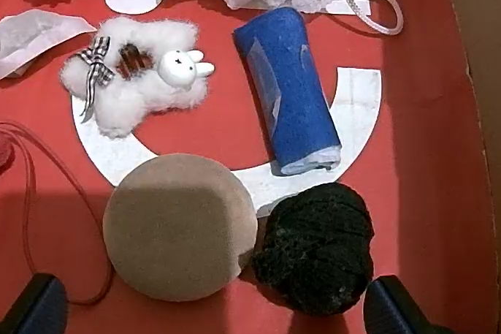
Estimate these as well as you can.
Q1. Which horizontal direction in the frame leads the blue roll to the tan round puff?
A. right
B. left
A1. B.

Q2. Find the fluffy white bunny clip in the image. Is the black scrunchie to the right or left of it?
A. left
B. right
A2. B.

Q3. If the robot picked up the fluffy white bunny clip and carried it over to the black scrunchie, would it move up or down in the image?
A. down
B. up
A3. A.

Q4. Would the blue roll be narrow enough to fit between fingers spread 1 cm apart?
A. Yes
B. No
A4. B.

